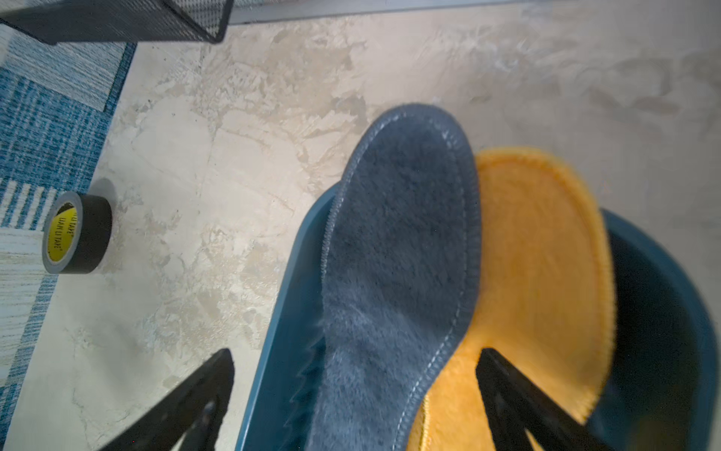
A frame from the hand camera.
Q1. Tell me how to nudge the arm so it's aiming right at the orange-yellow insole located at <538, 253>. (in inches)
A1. right 2.8 in / up 1.3 in

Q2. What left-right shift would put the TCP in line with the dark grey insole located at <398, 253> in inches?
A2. right 0.8 in

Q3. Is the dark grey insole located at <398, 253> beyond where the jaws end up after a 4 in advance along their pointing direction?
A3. no

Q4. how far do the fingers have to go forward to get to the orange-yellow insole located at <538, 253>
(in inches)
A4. about 0.9 in

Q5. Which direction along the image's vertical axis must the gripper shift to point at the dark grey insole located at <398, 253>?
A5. up

